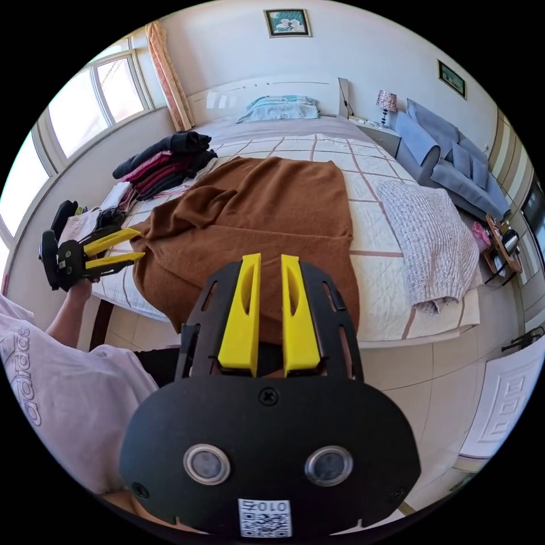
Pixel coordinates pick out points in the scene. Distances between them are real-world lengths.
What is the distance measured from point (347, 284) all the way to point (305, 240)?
0.395 feet

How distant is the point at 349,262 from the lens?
27.0cm

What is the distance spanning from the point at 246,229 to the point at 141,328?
1.178 m

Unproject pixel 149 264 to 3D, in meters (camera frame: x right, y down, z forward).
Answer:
(-0.332, -0.034, 0.348)

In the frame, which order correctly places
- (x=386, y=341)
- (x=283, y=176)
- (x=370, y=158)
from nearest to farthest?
(x=386, y=341) < (x=283, y=176) < (x=370, y=158)

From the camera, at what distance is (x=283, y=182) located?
422 millimetres

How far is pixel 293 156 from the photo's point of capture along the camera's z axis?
1.824 feet

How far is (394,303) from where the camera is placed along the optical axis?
25.0 centimetres

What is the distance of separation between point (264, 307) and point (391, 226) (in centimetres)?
36.3

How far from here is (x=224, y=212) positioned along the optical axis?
1.263 ft

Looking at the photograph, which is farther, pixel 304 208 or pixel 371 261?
pixel 304 208

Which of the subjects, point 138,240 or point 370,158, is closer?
point 138,240

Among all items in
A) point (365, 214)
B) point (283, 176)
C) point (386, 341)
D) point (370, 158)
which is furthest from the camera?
point (370, 158)

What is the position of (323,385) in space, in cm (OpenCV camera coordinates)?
(1.8, 3.8, 4.7)

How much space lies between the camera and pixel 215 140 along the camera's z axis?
2.825 feet

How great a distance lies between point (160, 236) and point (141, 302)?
201 mm

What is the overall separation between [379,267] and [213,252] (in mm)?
356

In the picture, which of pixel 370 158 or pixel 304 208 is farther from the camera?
pixel 370 158

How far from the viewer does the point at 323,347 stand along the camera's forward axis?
0.064 meters

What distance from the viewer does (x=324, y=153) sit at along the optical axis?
556mm

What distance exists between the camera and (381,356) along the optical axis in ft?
2.269

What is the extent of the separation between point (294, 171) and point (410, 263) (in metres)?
0.441

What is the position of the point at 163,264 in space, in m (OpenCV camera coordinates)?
(-0.275, -0.033, 0.342)
